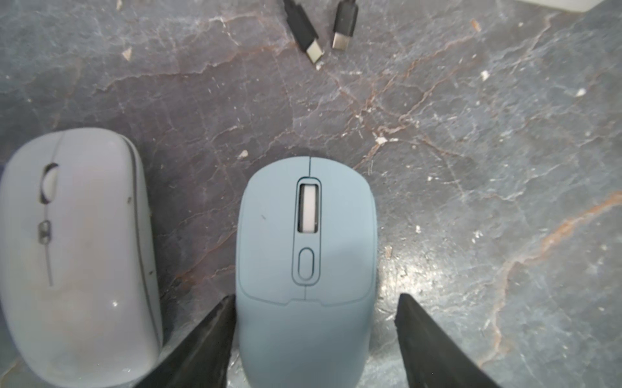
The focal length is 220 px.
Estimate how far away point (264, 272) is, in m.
0.083
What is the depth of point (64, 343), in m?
0.084
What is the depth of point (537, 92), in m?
0.114
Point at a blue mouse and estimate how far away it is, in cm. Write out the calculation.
Position in the image: (307, 229)
Opposite edges: (236, 272), (375, 272)
Size in the image = 375 - 236 = 139 px
Physical size ≈ 5.4 cm
Distance = focal length × physical size / size in the image = 220 × 5.4 / 139 = 8.5 cm
